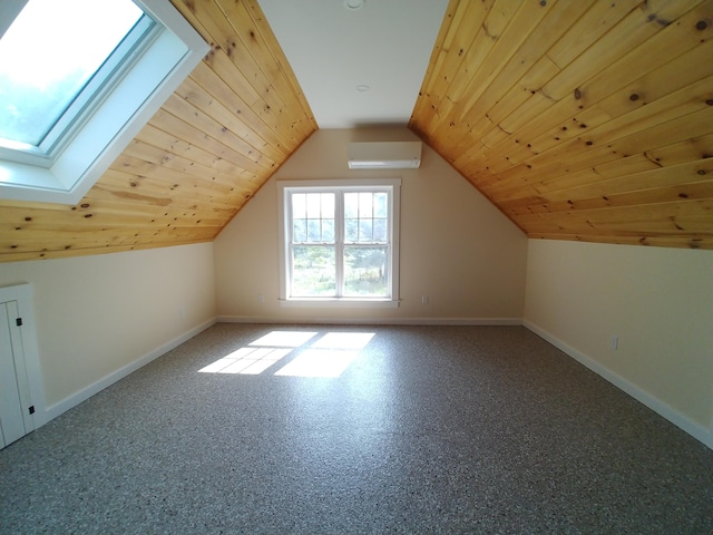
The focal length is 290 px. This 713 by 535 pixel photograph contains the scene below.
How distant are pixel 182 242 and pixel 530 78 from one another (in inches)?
142

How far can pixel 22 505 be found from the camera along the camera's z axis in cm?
136

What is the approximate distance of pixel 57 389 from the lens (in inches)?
80.7

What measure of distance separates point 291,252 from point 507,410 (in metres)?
3.10

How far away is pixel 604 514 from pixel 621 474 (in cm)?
36

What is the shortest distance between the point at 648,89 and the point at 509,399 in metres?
2.06

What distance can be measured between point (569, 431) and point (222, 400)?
2.48 metres

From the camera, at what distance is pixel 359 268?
13.3 feet

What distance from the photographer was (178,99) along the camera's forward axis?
169 centimetres

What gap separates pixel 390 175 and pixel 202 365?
10.2 feet

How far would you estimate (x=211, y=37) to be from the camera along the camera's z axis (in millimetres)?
1531

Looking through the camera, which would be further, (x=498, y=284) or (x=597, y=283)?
(x=498, y=284)

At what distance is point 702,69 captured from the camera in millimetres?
1088

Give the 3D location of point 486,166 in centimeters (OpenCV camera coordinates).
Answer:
(138, -107, 302)

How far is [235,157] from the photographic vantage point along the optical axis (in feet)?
8.92

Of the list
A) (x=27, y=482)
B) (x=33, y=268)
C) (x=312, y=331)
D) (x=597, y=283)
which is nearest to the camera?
(x=27, y=482)

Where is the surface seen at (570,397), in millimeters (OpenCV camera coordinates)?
(1689, 1022, 2246)

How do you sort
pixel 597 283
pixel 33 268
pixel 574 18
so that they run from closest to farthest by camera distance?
pixel 574 18 < pixel 33 268 < pixel 597 283

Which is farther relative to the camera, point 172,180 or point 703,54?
point 172,180

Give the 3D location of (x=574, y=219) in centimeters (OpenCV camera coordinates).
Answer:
(202, -45, 265)

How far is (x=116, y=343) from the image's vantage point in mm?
2531

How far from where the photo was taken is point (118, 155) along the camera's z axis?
1.69 metres

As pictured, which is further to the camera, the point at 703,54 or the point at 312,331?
the point at 312,331
